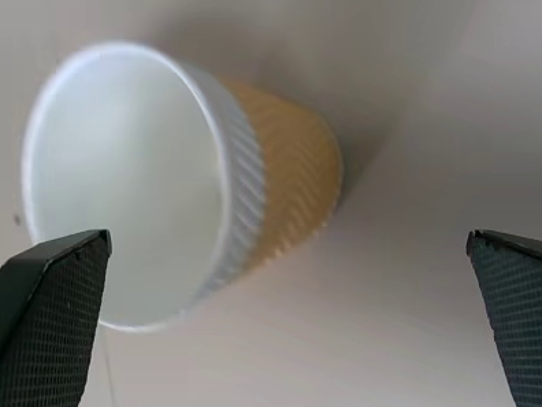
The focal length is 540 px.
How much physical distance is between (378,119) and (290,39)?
45mm

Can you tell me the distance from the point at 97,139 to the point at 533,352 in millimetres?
129

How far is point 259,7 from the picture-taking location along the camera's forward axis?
206 millimetres

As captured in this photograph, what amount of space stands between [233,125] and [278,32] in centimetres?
9.2

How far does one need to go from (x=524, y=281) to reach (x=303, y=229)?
0.091m

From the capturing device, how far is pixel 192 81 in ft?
0.396

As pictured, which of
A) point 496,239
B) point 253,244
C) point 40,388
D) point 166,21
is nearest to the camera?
point 40,388

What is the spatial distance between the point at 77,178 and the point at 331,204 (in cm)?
8.7

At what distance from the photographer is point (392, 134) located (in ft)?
0.616

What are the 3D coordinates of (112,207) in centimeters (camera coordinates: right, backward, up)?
(-5.0, -16.7, -0.1)

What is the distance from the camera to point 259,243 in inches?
5.64

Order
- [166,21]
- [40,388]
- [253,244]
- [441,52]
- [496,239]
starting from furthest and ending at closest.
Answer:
[166,21] > [441,52] > [253,244] > [496,239] > [40,388]

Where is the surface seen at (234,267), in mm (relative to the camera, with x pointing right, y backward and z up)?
(-9, -139, -17)

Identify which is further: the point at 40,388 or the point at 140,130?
the point at 140,130

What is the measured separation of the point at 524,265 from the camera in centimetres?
8.8

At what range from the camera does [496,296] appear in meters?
0.099

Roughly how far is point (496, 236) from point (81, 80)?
114 mm

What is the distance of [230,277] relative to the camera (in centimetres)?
14.2

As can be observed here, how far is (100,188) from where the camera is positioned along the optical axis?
6.57 inches

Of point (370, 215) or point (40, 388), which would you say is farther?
point (370, 215)

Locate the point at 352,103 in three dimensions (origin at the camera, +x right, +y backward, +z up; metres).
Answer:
(0.028, -0.193, 0.035)

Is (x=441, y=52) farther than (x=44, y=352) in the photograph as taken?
Yes

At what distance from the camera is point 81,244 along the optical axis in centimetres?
9.0
